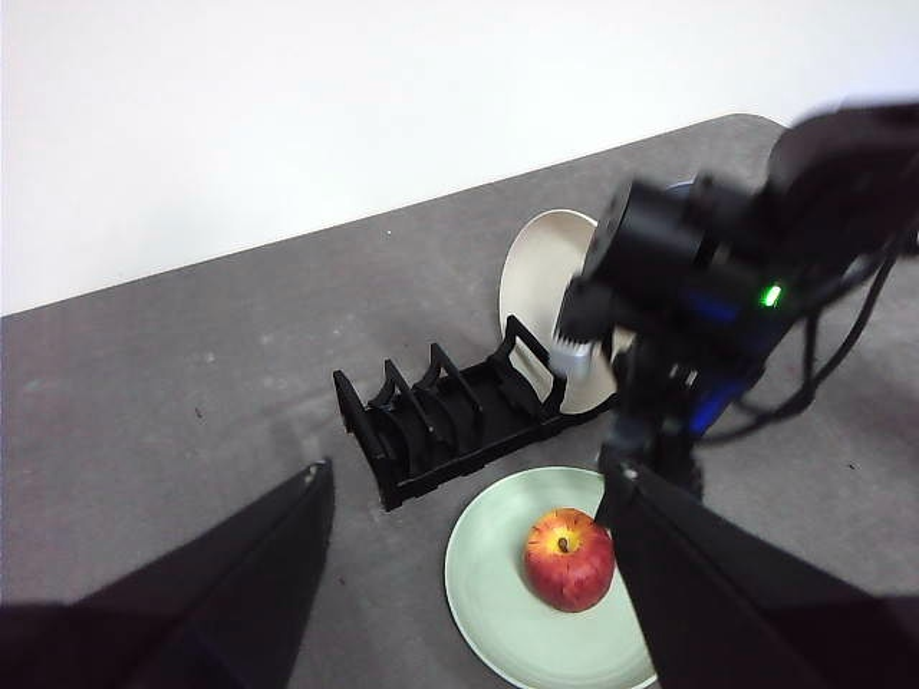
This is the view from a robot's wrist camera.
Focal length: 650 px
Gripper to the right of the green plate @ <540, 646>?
No
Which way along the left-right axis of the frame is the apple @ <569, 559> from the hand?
right
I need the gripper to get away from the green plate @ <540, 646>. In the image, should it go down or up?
up
